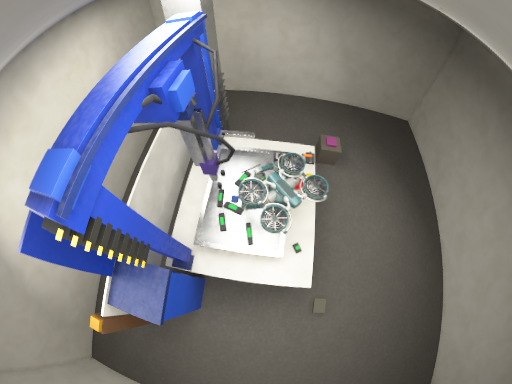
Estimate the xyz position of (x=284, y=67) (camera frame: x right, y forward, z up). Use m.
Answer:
(0.605, 3.772, 2.641)

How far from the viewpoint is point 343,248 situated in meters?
2.872

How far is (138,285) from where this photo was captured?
1403mm

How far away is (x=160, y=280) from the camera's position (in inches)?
56.52

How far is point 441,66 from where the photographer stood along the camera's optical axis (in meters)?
2.536

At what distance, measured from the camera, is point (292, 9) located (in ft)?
8.424

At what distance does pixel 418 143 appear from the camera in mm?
3810

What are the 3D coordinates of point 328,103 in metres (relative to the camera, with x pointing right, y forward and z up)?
(1.706, 4.313, 2.082)

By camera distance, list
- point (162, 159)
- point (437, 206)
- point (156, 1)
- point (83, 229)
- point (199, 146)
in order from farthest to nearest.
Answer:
point (437, 206)
point (156, 1)
point (162, 159)
point (199, 146)
point (83, 229)

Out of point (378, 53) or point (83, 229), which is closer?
point (83, 229)

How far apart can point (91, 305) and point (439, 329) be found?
6.154 meters

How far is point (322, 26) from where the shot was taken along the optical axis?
9.076 ft

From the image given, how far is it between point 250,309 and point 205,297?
2.143 feet

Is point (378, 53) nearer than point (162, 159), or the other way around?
point (162, 159)

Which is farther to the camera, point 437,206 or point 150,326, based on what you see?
point 437,206

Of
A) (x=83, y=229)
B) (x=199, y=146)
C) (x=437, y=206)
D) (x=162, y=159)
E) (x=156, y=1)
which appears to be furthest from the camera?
(x=437, y=206)

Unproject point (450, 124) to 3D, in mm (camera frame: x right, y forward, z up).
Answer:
(3920, 2640, 1360)

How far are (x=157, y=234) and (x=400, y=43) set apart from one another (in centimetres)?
494.8

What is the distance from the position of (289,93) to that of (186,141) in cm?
365.2

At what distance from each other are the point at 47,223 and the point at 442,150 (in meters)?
5.436

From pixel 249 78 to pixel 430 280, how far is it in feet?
18.259

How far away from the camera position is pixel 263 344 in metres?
2.275

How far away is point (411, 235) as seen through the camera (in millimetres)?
2908
